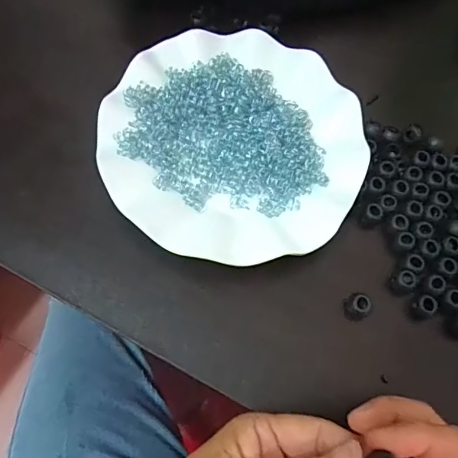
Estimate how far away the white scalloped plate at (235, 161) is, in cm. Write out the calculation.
Edge pixels: (96, 149), (370, 149)
Real size ≈ 19.7 cm
Size in pixels = 370 - 96 = 274 px
Focal length ≈ 440 px
Distance = focal length * real size / size in pixels = 440 * 19.7 / 274 = 31.6 cm
